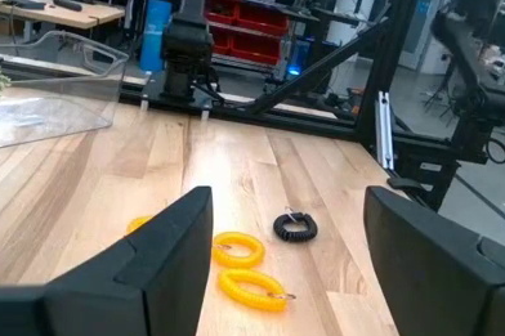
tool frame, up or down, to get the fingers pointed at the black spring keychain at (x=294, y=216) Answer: The gripper should go down.
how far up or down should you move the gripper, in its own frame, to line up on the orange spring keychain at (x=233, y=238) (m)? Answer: It's 0.188 m down.
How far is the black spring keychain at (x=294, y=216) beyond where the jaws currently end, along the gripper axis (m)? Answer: Roughly 0.323 m ahead of the tips.
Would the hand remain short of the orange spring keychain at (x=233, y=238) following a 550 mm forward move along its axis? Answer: nope
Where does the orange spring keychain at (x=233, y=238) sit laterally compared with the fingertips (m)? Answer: Probably 0.031 m to the left.
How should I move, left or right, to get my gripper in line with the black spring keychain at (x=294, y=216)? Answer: From what I can see, right.
